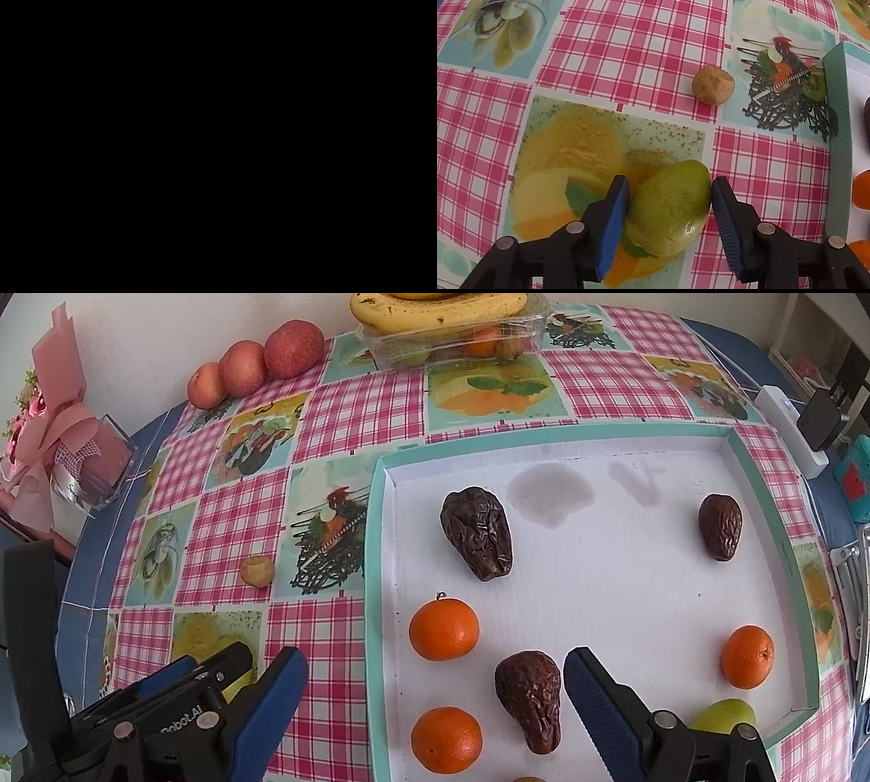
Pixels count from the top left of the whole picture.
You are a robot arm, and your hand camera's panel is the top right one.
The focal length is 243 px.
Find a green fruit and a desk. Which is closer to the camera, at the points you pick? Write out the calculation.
Green fruit: pixel (670, 213), depth ≈ 10.2 cm
Desk: pixel (648, 29), depth ≈ 16.6 cm
Comparison: 10.2 < 16.6
Closer: green fruit
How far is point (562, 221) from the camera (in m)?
0.123
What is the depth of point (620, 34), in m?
0.162
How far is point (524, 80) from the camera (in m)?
0.143
